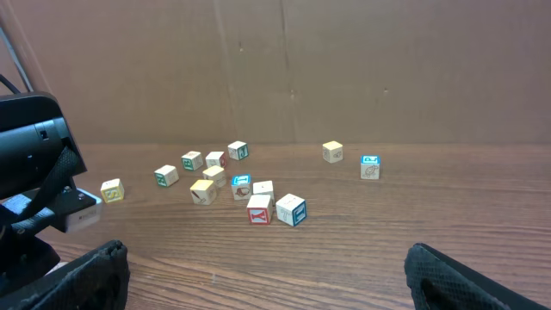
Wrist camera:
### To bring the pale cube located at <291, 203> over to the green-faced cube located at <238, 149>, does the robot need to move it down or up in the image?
Up

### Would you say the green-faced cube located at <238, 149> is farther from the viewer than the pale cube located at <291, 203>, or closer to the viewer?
Farther

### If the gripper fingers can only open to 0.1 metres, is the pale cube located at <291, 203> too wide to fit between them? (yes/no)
No

